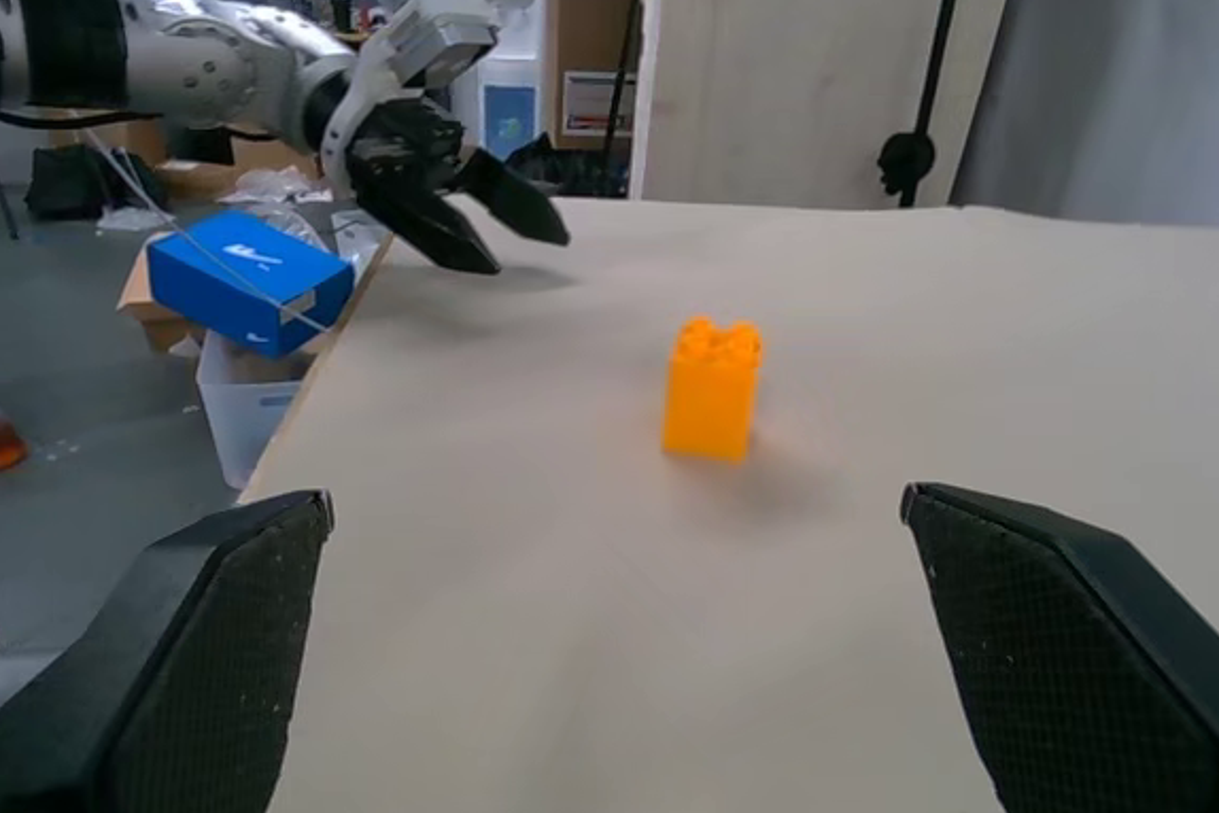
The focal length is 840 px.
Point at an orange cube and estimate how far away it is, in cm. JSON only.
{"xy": [712, 368], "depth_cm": 29.8}
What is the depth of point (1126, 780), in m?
0.064
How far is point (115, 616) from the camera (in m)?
0.066
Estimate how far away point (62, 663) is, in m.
0.062
